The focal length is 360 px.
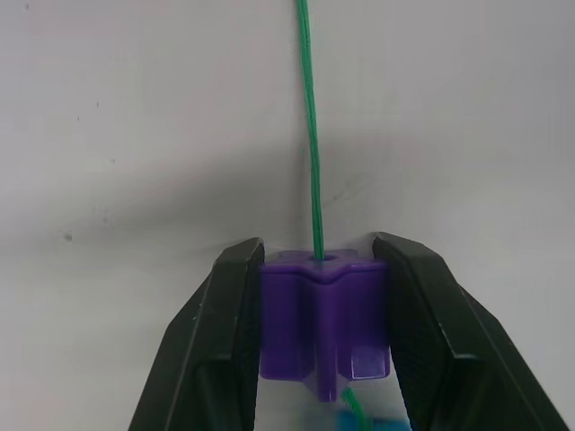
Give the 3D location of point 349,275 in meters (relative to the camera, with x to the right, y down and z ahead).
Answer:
(0.014, 0.014, 0.080)

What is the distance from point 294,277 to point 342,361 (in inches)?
0.91

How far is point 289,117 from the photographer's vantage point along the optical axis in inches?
3.77

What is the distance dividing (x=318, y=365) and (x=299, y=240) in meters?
0.034

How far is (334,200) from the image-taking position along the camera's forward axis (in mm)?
100

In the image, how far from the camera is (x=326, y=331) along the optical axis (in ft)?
0.258

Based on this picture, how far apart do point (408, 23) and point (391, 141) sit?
30 millimetres

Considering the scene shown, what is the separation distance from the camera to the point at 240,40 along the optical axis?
9.4 centimetres

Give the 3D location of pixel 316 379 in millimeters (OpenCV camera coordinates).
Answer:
(7, 38, 81)

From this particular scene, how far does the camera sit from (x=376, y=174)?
98 millimetres

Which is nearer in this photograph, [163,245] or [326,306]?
[326,306]

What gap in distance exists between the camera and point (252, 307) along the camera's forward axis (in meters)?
0.074

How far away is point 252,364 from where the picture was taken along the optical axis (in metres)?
0.072

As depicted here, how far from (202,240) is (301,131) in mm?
42

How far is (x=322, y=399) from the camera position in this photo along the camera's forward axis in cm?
8.1

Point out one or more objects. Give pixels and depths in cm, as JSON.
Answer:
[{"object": "purple block", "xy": [322, 322], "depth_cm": 7.9}]
